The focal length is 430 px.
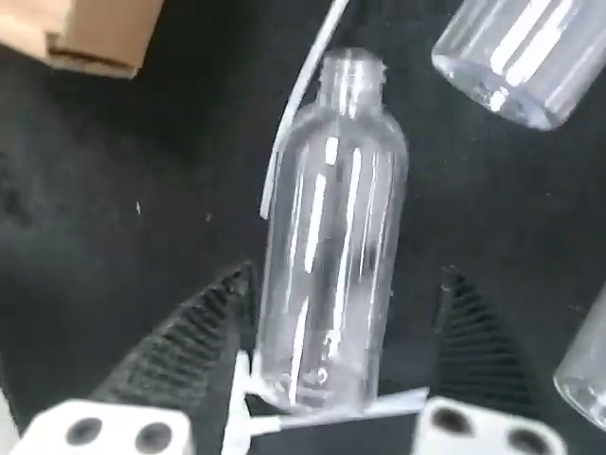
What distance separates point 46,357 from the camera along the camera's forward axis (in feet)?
0.635

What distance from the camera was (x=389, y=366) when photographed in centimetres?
17.7

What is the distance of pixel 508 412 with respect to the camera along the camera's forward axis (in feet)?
0.256

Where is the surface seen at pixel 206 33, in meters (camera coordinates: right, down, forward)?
(-0.032, -0.066, 0.150)

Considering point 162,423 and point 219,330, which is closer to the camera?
point 162,423

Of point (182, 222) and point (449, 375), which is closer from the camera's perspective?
point (449, 375)

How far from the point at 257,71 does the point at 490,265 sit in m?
0.111

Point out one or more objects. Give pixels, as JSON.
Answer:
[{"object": "uncapped bottle", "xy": [327, 238]}]

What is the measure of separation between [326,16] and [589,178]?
10.6 centimetres

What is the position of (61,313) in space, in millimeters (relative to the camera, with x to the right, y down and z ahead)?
(-102, 38, 186)

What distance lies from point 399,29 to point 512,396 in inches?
4.55

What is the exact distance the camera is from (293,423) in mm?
190

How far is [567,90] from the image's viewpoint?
118 millimetres

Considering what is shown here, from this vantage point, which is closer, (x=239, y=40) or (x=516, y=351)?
(x=516, y=351)

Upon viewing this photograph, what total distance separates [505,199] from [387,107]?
53 mm

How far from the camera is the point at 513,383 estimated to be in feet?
0.277

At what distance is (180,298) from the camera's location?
0.178 m

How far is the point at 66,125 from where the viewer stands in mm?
164
